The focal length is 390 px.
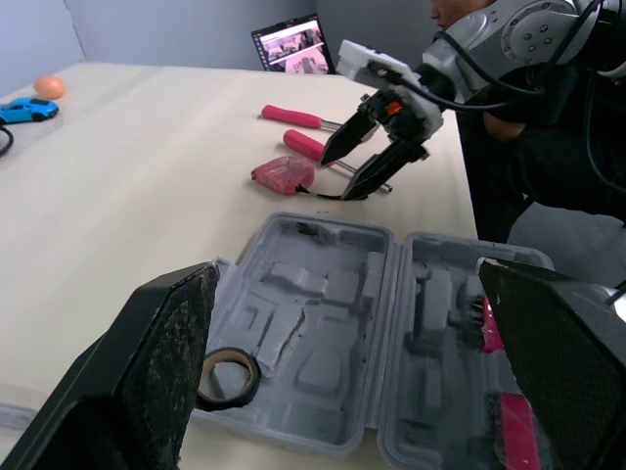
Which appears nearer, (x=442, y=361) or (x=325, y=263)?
(x=442, y=361)

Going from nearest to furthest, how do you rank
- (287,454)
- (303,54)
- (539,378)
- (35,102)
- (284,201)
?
(539,378), (287,454), (284,201), (35,102), (303,54)

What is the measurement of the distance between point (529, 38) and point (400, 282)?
20.7 cm

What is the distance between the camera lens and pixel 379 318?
265mm

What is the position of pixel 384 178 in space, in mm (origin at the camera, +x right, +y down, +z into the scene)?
(68, -56, 375)

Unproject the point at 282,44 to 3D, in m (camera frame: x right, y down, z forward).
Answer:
(-0.090, -0.515, 1.027)

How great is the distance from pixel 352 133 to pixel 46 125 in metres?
0.484

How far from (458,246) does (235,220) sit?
0.205 m

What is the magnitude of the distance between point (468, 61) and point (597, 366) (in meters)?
0.291

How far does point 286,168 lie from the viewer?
432mm

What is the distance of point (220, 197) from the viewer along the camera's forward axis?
1.335 ft

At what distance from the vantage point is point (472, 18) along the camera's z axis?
30.2 cm

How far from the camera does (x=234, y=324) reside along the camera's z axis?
0.267 meters

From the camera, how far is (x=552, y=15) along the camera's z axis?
0.893 ft

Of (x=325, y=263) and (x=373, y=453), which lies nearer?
(x=373, y=453)

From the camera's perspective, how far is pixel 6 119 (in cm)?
57.3

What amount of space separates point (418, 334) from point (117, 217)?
1.007 feet

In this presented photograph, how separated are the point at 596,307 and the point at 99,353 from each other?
0.084 m

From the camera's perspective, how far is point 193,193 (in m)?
0.413

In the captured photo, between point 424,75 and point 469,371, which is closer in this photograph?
point 469,371

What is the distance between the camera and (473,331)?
0.260 metres

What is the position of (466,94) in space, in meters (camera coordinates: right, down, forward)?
(0.126, -0.118, 0.319)

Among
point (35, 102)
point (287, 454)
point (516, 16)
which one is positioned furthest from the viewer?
point (35, 102)
